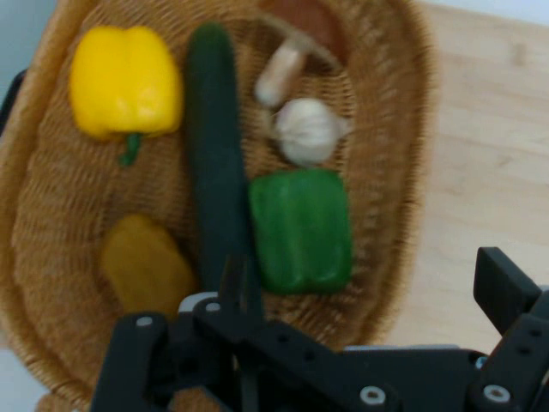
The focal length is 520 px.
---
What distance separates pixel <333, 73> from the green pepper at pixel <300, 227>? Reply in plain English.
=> From pixel <333, 73> to the green pepper at pixel <300, 227> it is 15.7 centimeters.
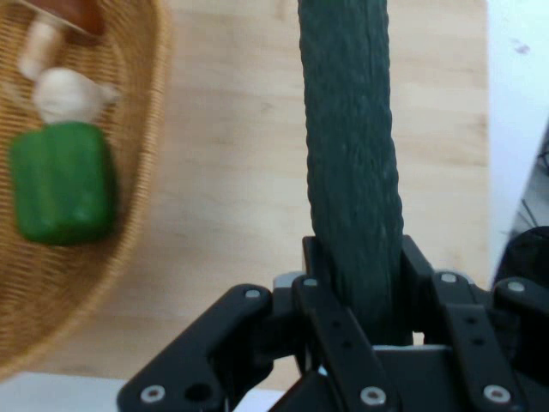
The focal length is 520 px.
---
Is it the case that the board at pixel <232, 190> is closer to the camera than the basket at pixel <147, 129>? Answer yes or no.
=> No.
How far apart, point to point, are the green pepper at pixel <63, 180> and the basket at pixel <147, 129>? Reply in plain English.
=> The Euclidean distance from the green pepper at pixel <63, 180> to the basket at pixel <147, 129> measures 6.4 centimeters.
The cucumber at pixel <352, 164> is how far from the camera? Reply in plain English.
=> The camera's distance to the cucumber at pixel <352, 164> comes out to 16.8 centimeters.
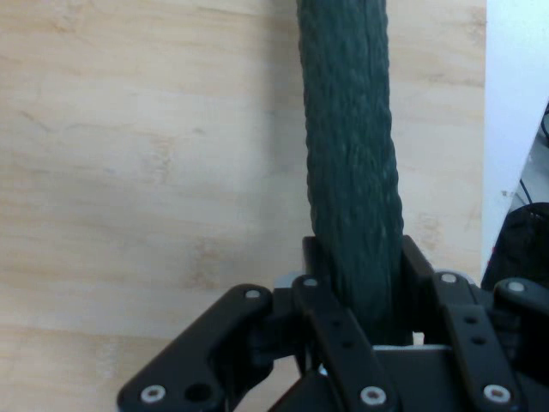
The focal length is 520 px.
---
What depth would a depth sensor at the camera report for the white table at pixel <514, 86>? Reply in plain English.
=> The estimated depth of the white table at pixel <514, 86> from the camera is 28.8 centimeters.
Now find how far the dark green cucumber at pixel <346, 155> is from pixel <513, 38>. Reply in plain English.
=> Between pixel <513, 38> and the dark green cucumber at pixel <346, 155>, the distance is 18.3 centimeters.
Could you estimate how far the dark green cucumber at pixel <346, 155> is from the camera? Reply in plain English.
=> From the look of it, the dark green cucumber at pixel <346, 155> is 17.1 centimeters from the camera.
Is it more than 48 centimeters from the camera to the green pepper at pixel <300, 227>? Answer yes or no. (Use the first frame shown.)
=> No.
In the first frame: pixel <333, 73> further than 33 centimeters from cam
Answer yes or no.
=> Yes.
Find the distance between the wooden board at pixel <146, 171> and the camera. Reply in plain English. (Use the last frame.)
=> From the look of it, the wooden board at pixel <146, 171> is 25.4 centimeters from the camera.
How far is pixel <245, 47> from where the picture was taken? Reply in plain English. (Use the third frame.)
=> The estimated depth of pixel <245, 47> from the camera is 27.4 centimeters.
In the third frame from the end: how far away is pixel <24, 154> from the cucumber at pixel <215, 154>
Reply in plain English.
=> The distance from the cucumber at pixel <215, 154> to pixel <24, 154> is 12.1 centimeters.
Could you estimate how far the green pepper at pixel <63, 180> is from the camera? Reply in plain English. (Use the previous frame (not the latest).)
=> The camera is separated from the green pepper at pixel <63, 180> by 34.4 centimeters.
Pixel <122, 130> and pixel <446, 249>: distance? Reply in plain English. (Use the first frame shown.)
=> The distance from pixel <122, 130> to pixel <446, 249> is 24.4 centimeters.
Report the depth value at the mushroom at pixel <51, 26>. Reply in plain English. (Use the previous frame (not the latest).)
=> From the look of it, the mushroom at pixel <51, 26> is 40.2 centimeters from the camera.
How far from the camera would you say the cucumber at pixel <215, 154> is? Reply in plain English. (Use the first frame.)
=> Looking through the camera, the cucumber at pixel <215, 154> is about 34.1 centimeters away.
